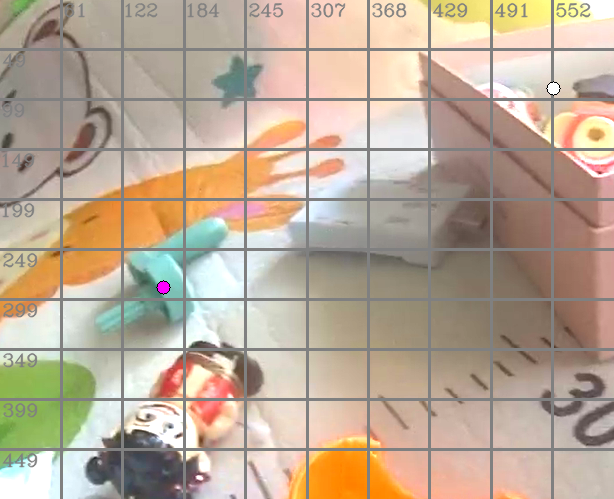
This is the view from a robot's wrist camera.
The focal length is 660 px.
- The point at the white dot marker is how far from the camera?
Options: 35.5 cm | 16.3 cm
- 35.5 cm
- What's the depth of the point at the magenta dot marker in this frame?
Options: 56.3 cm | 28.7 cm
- 28.7 cm
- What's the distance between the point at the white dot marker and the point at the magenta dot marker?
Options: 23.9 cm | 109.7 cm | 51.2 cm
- 23.9 cm
